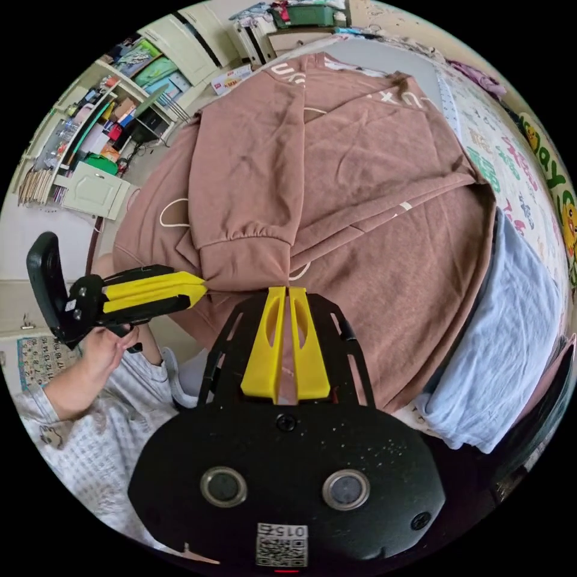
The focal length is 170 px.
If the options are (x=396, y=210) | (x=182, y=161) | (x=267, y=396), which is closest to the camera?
(x=267, y=396)

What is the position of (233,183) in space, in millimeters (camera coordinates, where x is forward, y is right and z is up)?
(179, -70, 136)

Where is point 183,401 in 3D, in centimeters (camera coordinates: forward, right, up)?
(28.3, -23.5, -23.8)

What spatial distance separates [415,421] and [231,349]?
298mm

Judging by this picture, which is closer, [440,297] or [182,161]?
[440,297]

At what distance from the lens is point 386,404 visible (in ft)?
0.523

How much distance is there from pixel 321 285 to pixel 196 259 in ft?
0.497

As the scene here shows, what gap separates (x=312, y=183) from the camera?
0.169 metres

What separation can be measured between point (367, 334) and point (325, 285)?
0.223ft

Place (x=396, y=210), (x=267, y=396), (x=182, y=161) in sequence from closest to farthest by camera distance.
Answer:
(x=267, y=396)
(x=396, y=210)
(x=182, y=161)

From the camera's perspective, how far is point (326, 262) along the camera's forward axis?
0.169 metres

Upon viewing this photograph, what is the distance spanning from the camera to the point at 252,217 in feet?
0.567

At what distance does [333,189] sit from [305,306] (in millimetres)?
144

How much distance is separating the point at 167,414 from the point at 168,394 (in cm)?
5.1

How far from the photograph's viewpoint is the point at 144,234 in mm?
224

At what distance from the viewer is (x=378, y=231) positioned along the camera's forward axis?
157mm

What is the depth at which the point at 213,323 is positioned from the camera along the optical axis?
192 millimetres

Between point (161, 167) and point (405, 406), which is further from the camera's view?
point (161, 167)

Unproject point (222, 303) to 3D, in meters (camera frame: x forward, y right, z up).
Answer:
(0.185, -0.077, -0.011)

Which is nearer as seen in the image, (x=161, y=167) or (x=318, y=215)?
(x=318, y=215)

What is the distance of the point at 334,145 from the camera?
16.2 cm

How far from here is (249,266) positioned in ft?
0.549

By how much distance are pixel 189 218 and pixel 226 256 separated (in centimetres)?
7.9
